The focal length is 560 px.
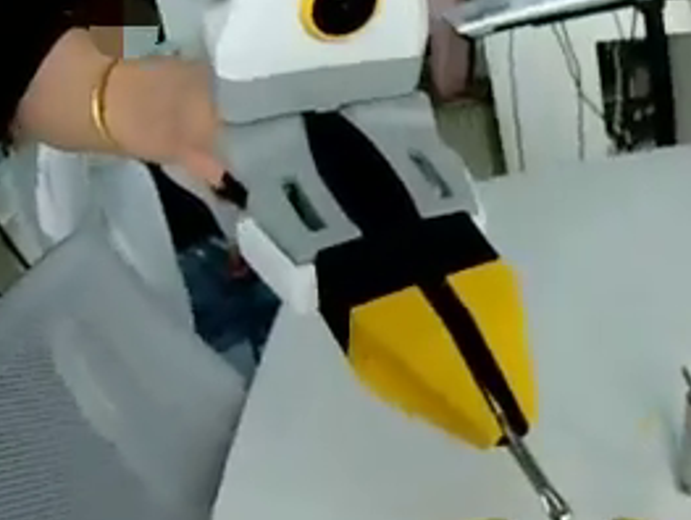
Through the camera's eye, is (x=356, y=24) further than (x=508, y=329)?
Yes

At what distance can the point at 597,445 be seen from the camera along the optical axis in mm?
251

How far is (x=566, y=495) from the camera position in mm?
234

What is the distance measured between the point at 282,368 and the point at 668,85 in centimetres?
75.5

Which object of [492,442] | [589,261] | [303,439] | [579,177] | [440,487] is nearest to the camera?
[492,442]

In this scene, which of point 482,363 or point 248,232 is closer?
point 482,363

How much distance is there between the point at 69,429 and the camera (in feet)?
0.96

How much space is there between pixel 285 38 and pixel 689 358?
0.27 metres

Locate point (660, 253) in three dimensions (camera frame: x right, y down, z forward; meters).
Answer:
(0.234, -0.006, 0.368)

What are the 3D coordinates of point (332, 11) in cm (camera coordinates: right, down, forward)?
(-0.8, -7.7, 16.3)

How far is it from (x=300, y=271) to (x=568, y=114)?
1.94 m

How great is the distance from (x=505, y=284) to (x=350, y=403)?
21.9 cm

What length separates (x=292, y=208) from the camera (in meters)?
0.17

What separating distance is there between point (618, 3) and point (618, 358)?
0.47 metres

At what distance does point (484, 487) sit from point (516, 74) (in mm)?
1819

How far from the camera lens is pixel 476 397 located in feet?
0.42

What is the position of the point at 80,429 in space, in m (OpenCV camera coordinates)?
(-0.168, 0.095, 0.299)

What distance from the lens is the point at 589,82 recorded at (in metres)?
1.78

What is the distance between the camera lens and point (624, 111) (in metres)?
2.33

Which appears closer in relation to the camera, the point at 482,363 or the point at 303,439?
the point at 482,363

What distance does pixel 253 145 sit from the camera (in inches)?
7.09

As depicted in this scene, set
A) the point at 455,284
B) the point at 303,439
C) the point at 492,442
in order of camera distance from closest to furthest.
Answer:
1. the point at 492,442
2. the point at 455,284
3. the point at 303,439

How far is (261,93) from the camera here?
0.18 metres
